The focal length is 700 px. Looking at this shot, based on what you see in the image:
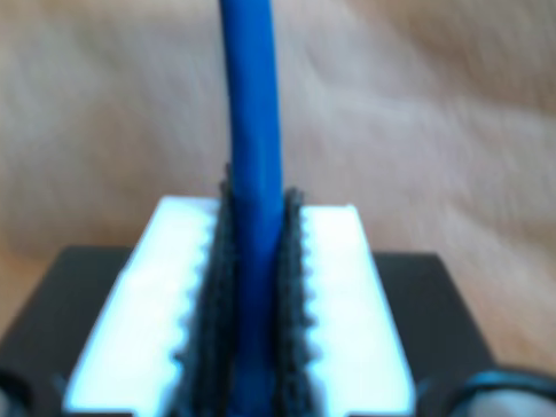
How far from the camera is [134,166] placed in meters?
0.144

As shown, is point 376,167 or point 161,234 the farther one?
point 376,167

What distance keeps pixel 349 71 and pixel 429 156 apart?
2.3 centimetres

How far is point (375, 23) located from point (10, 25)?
7.1cm

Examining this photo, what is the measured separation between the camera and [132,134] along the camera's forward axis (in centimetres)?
14.2

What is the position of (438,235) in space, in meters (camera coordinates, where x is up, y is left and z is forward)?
(-0.006, -0.033, 0.144)

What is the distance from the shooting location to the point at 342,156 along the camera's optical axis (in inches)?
5.54

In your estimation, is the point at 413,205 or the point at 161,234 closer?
the point at 161,234

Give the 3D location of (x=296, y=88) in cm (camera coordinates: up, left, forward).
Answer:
(2.3, -0.4, 13.7)

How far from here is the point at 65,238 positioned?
15.0 centimetres

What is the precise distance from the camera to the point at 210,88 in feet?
0.453

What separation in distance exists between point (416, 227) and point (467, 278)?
15 mm

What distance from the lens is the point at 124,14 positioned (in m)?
0.136

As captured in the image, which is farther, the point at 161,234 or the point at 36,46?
the point at 36,46

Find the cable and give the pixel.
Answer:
[249, 156]

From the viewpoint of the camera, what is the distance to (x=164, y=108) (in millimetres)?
140

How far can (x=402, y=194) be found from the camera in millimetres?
142
